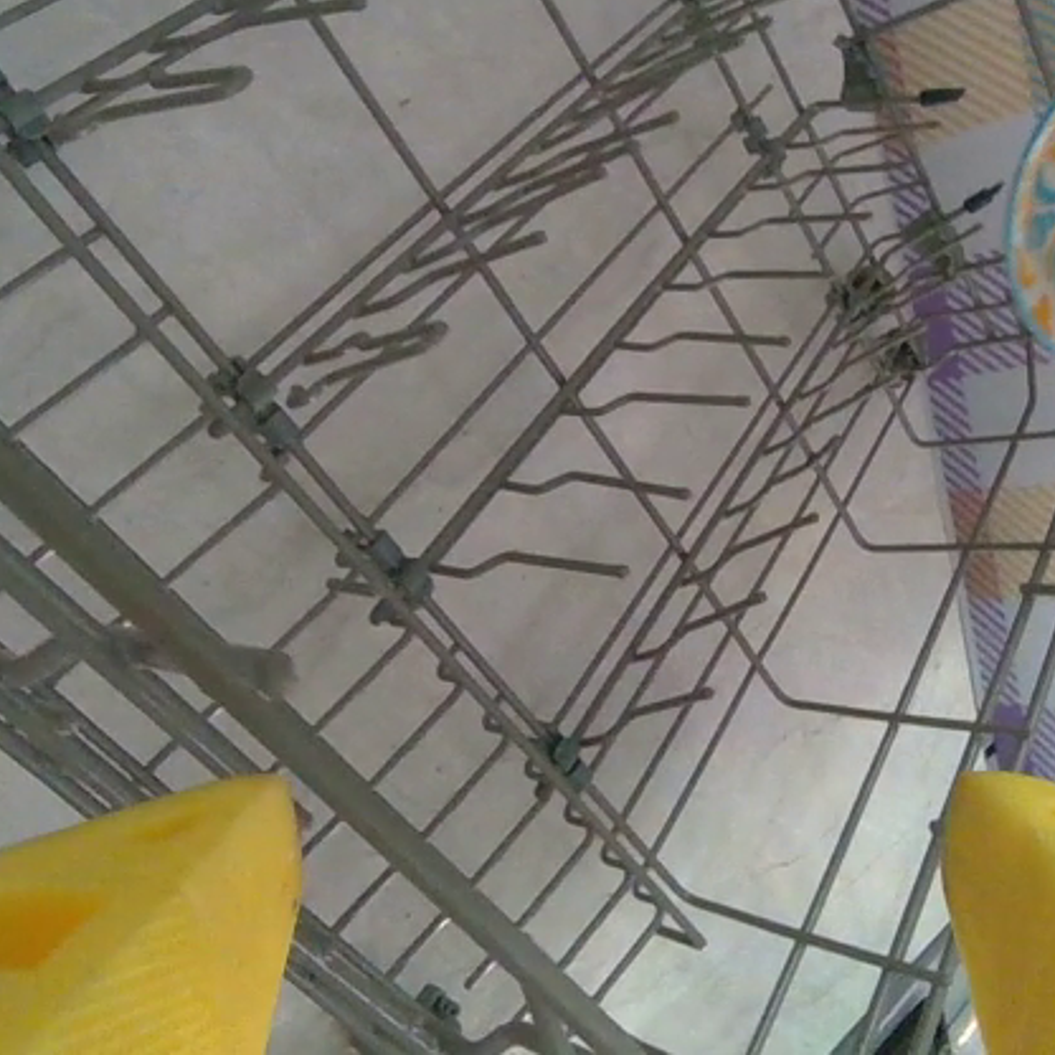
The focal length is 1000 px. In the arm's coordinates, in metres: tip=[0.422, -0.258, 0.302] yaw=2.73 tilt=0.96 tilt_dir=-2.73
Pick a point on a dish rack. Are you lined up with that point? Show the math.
Dish rack: at (635, 338)
Where the gripper would land if lowered vertically: (407, 787)
Offset right in the picture ≈ 0.270 m
Offset up in the picture ≈ 0.163 m
Picture right, in the arm's axes = (cos(yaw), sin(yaw)) = (cos(2.73), sin(2.73)) = (-0.916, 0.400)
Picture up, in the arm's axes = (-sin(yaw), cos(yaw)) = (-0.400, -0.916)
Move = offset right × picture right + offset up × picture up = 0.270 × (-0.916, 0.400) + 0.163 × (-0.400, -0.916) = (-0.313, -0.041) m
Target = tip + move = (0.422, -0.258) + (-0.313, -0.041) = (0.109, -0.299) m
Distance to move = √((-0.313)² + (-0.041)²) = 0.316 m
Lined up (within 0.02 m)? 0.316 ≥ 0.02, so no
